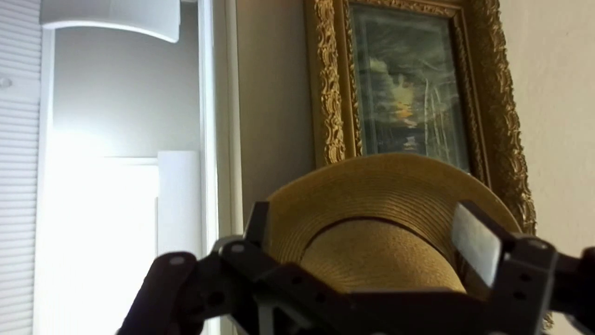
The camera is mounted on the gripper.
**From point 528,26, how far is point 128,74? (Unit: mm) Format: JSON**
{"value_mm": 1889}

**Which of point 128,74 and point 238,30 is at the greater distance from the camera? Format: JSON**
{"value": "point 128,74"}

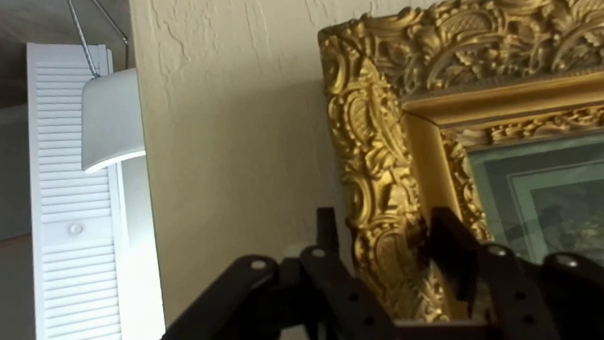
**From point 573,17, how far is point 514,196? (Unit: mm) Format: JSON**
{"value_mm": 86}

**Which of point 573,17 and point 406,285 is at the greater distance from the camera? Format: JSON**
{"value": "point 573,17"}

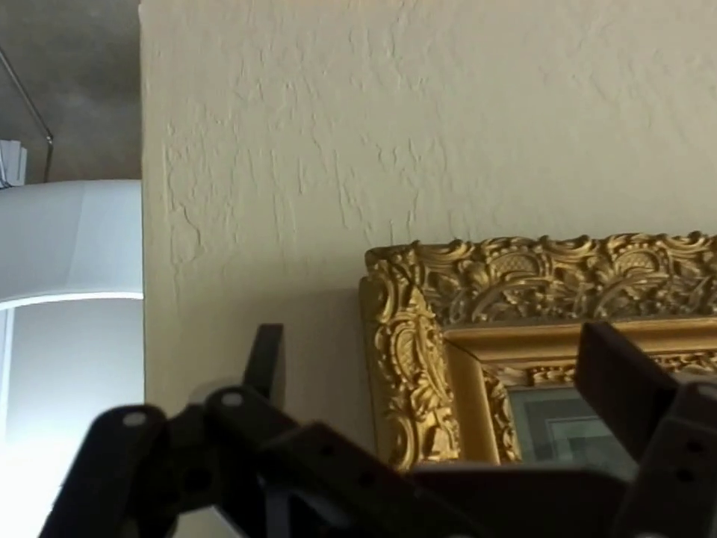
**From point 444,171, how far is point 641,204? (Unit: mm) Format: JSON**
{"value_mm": 118}

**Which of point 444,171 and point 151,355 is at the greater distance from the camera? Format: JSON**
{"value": "point 444,171"}

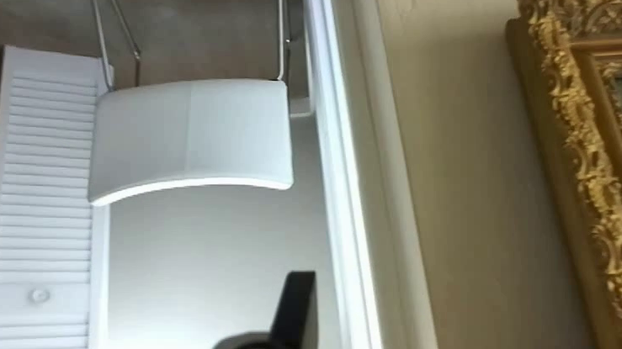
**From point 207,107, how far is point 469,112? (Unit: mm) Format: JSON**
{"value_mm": 1174}

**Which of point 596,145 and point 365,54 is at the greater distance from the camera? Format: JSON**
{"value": "point 365,54"}

